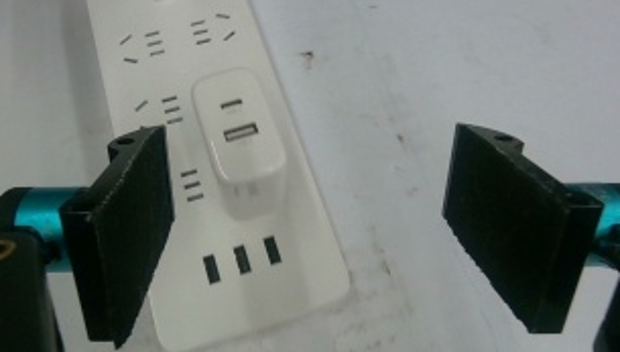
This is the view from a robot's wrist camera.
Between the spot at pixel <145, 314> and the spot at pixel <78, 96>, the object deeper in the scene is the spot at pixel <78, 96>.
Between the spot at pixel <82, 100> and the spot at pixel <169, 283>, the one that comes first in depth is the spot at pixel <169, 283>.
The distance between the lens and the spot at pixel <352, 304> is 22 centimeters.
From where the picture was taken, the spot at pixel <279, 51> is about 27 centimeters away.
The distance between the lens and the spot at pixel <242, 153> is 21 centimeters.
